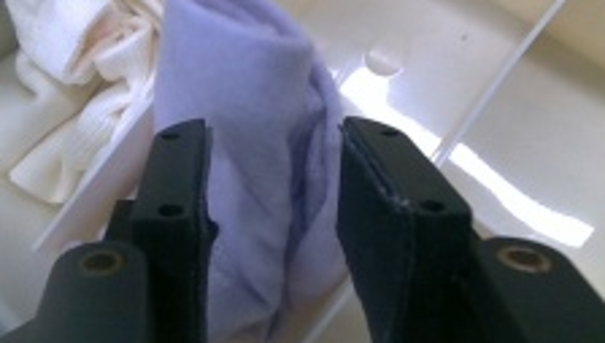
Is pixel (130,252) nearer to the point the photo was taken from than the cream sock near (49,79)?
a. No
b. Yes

b

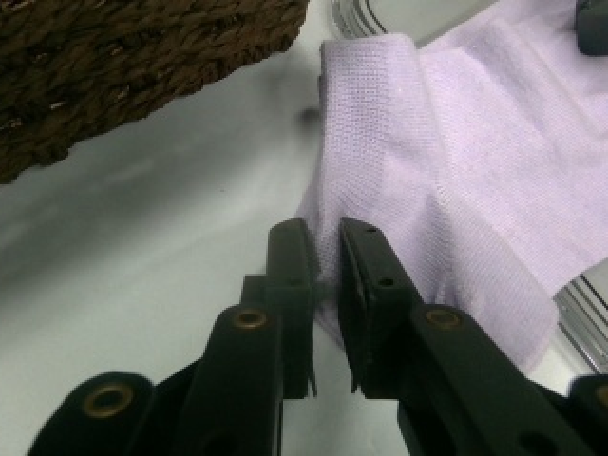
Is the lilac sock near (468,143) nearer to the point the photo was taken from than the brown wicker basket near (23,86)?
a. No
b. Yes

a

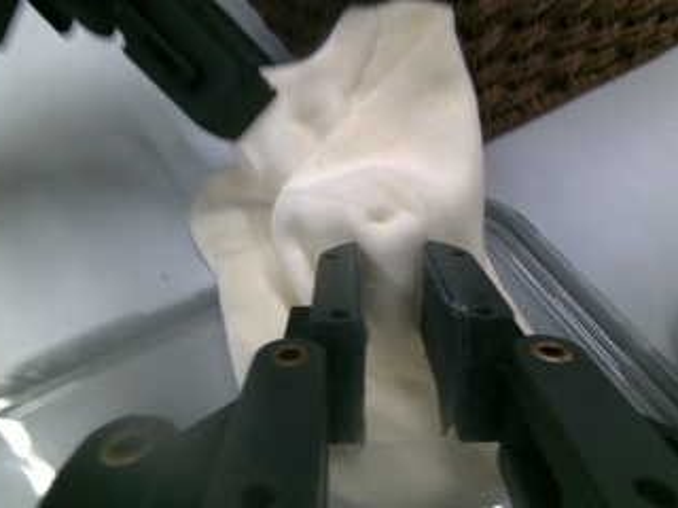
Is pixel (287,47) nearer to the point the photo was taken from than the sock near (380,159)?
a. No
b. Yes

a

